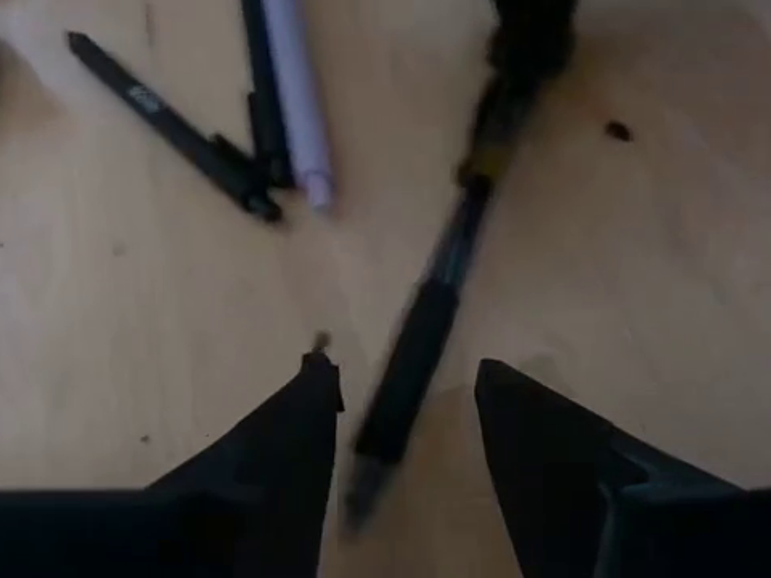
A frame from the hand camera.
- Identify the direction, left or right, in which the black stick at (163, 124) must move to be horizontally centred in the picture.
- right
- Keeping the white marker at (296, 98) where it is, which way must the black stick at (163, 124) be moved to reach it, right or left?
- right
